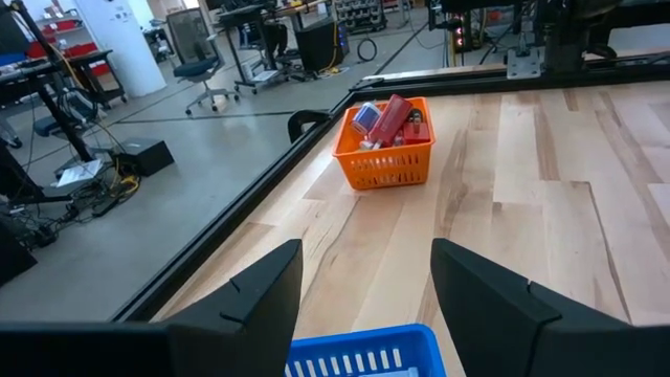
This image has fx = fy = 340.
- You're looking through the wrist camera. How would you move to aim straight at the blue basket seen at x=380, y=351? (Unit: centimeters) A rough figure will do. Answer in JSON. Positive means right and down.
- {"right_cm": 1, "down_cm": 9}
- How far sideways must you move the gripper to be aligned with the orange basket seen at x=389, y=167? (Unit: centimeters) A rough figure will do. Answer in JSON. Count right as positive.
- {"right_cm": 5}
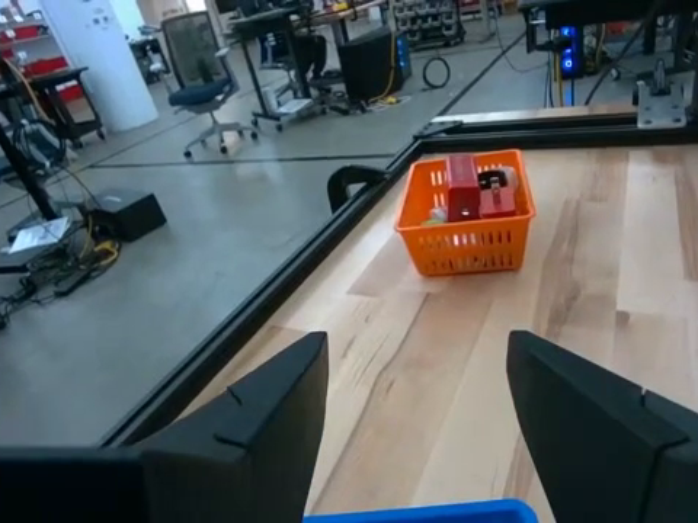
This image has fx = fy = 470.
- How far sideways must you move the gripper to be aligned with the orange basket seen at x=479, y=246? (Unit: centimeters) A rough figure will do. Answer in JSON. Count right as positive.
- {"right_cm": 7}
